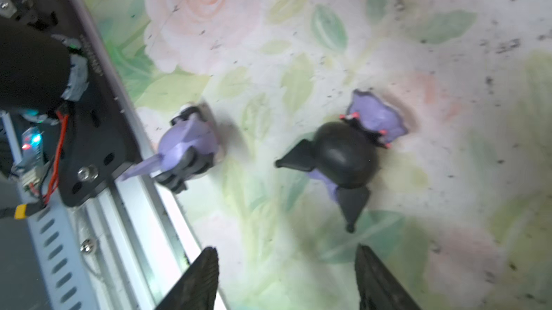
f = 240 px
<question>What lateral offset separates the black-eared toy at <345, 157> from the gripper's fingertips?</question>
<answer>right: 3.0 cm</answer>
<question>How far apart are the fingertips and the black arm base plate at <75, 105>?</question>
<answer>20.7 cm</answer>
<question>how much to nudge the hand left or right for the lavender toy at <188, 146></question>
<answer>left: 5.1 cm</answer>
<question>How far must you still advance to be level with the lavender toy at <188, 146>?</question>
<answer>4.9 cm</answer>
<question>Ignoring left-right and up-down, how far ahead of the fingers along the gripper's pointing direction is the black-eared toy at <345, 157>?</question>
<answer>3.4 cm</answer>
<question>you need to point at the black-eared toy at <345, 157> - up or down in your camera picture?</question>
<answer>up</answer>
